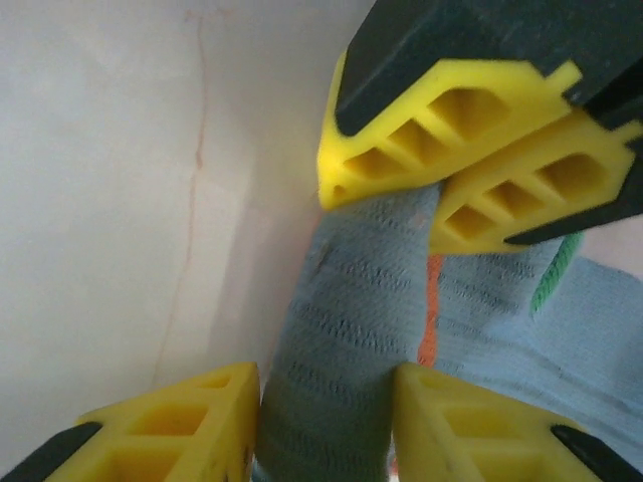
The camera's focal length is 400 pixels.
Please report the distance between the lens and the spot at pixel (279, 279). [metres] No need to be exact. Roughly 0.11 m from the viewpoint.
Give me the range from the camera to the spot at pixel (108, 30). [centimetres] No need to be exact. Roughly 9 cm from the viewpoint.
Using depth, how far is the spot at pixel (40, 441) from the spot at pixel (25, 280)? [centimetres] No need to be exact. Around 3 cm, point to point.
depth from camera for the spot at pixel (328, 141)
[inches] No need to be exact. Around 3 in.
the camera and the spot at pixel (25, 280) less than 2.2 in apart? no
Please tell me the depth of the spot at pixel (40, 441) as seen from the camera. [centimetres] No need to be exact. About 8 cm.
